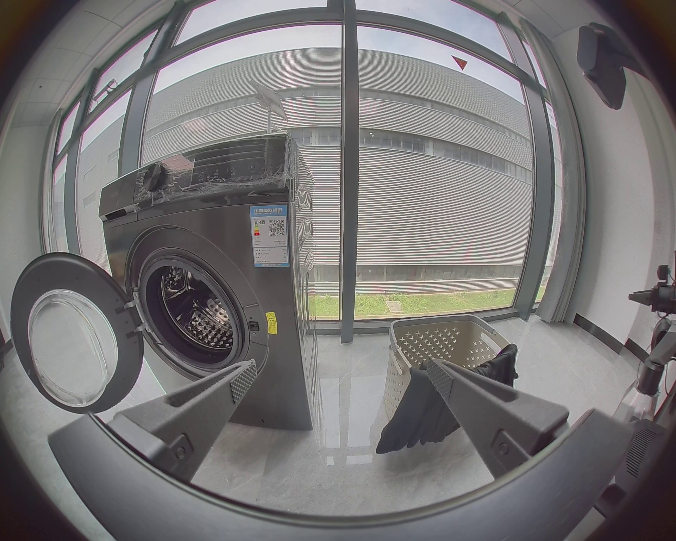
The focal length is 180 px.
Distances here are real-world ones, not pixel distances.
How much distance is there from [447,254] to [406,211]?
1.258ft

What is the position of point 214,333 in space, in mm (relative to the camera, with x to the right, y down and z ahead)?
(-387, 198, 491)

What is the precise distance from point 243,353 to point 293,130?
103.4 cm

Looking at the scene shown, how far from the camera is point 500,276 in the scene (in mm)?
1110

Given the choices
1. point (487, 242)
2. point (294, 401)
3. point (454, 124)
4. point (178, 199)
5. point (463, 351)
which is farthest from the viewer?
point (487, 242)

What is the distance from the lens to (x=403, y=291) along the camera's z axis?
43.69 inches

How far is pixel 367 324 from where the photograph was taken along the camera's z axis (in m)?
1.117

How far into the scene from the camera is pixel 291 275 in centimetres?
33.5

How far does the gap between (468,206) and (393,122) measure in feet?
2.194

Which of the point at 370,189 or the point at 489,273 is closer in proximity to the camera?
the point at 370,189

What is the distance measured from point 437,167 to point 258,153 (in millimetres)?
1017

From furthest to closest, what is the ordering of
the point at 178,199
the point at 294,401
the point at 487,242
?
the point at 487,242 > the point at 294,401 > the point at 178,199

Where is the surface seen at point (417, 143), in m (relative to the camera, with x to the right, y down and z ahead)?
(0.442, -0.707, 0.842)

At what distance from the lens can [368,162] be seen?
87.6cm

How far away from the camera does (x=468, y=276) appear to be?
109.7cm

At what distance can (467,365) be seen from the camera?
59.9 cm

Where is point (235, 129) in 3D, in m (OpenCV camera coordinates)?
(-0.580, -0.799, 0.787)

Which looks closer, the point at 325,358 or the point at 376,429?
the point at 376,429

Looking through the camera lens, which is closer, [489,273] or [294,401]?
[294,401]

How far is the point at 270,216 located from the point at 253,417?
63.3 centimetres

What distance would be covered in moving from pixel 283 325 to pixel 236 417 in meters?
0.484

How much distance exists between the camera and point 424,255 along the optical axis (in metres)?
1.037

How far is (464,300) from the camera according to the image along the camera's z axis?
1153 millimetres
